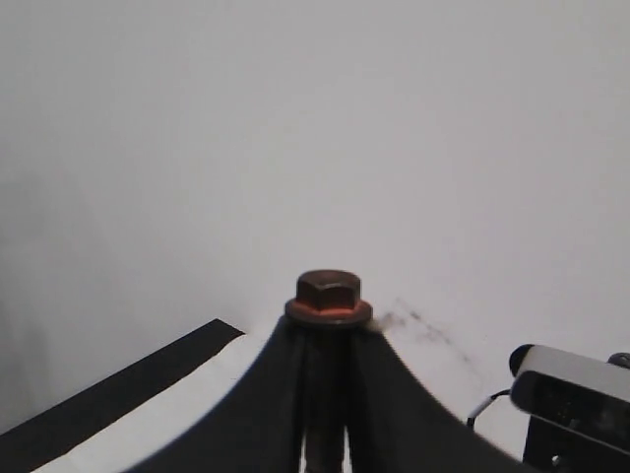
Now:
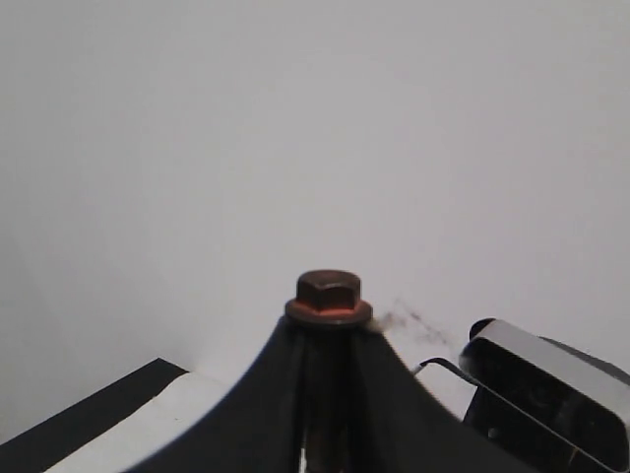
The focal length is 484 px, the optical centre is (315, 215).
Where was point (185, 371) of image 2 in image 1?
[241, 333]
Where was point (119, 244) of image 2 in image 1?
[179, 210]
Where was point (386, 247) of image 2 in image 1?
[445, 223]
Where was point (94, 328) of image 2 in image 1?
[156, 288]
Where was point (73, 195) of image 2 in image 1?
[135, 160]
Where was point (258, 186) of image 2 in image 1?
[315, 157]
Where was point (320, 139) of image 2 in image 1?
[380, 109]
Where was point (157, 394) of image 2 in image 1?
[215, 353]
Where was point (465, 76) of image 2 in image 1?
[543, 42]
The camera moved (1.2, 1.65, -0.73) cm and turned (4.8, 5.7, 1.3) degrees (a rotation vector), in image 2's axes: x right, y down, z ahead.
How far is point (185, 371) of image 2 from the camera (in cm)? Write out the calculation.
In image 1: (241, 333)
Lens distortion: small
Corrected for the turn = (241, 333) rotated by (-4.8, -5.7, -1.3) degrees = (192, 382)
Shift in y = 382 - 371 = 11 px
Pixels from centre = 382 - 215 = 167 px
Depth = (focal length * move down - pixels from centre * move ahead) / shift = (484 * 1.65 - 167 * (-0.73)) / 11 = (798.6 - (-121.91)) / 11 = 920.51 / 11 = 83.7 cm
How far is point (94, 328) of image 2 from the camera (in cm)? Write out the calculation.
In image 1: (156, 288)
Lens distortion: small
Corrected for the turn = (156, 288) rotated by (-4.8, -5.7, -1.3) degrees = (100, 338)
Shift in y = 338 - 328 = 10 px
Pixels from centre = 338 - 215 = 123 px
Depth = (focal length * move down - pixels from centre * move ahead) / shift = (484 * 1.65 - 123 * (-0.73)) / 10 = (798.6 - (-89.79)) / 10 = 888.39 / 10 = 88.8 cm
